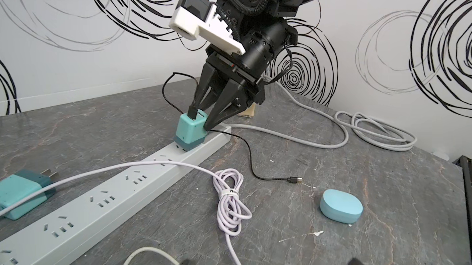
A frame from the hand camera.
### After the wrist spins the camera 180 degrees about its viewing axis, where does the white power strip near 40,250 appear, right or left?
right

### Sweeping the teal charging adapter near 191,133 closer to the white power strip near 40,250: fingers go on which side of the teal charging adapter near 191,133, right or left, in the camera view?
right

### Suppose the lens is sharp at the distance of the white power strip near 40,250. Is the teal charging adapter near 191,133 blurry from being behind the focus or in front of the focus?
behind the focus

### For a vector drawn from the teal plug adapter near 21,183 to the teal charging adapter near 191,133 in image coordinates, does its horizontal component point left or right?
right

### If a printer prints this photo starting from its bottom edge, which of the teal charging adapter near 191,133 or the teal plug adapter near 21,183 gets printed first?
the teal plug adapter

